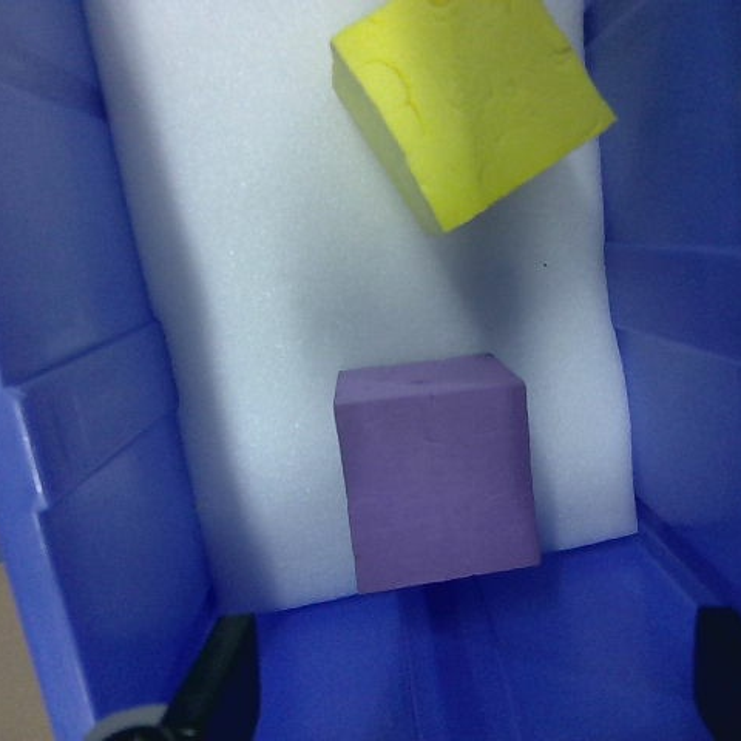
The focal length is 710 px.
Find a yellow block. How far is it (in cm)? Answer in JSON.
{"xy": [470, 93], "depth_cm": 20.0}
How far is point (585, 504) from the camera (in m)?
0.288
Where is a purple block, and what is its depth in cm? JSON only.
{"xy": [433, 433], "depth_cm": 21.4}
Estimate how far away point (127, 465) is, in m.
0.218
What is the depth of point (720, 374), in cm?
20.3
